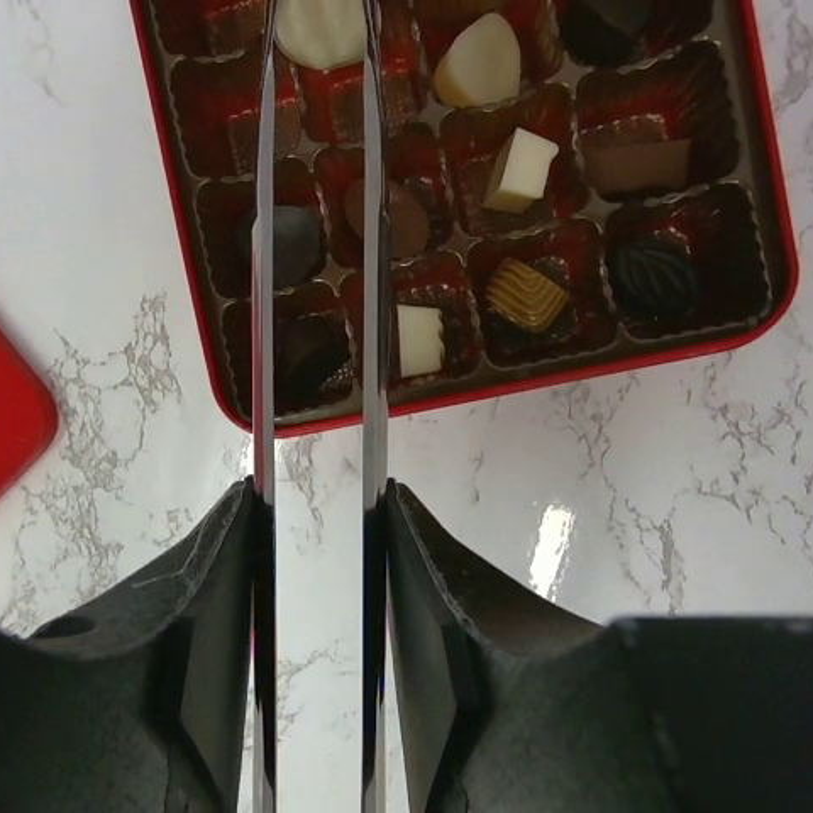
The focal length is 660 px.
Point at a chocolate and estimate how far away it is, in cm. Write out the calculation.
Pixel: (654, 275)
Edges: (653, 237), (653, 319)
Apparent span = 319 - 237 = 82 px
Physical span ≈ 2.9 cm
Distance = focal length * physical span / apparent span = 660 * 2.9 / 82 = 23.3 cm
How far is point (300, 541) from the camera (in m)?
0.285
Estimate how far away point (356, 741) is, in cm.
28.7
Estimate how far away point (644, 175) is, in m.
0.221
